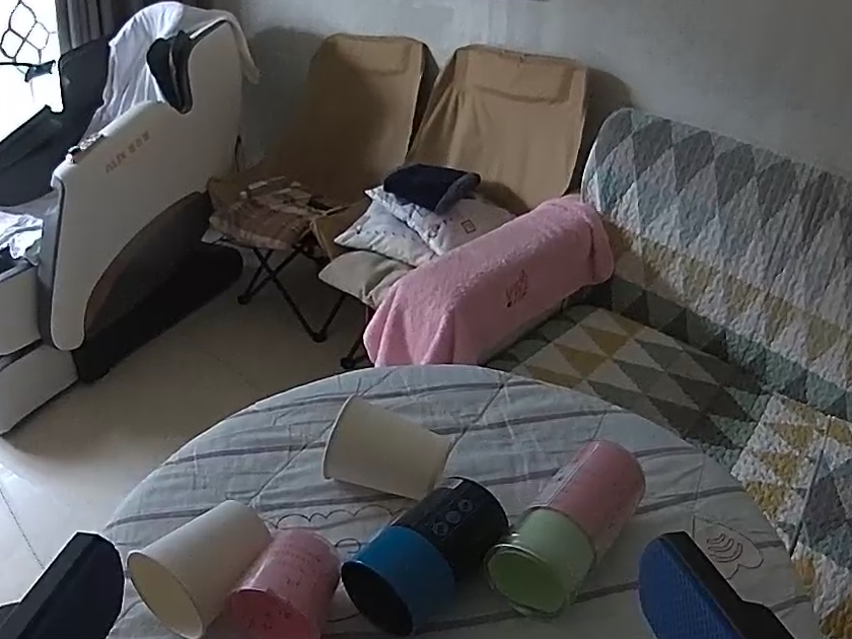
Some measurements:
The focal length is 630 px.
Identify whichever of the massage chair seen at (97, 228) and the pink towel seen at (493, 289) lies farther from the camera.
The massage chair.
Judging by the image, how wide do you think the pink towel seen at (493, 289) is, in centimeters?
22.0 centimeters.
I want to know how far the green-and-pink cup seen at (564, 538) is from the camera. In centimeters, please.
39.0 centimeters.
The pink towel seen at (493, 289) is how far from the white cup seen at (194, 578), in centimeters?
89.4 centimeters.
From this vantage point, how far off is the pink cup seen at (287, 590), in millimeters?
359 millimeters.
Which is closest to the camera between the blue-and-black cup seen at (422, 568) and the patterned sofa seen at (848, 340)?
The blue-and-black cup.
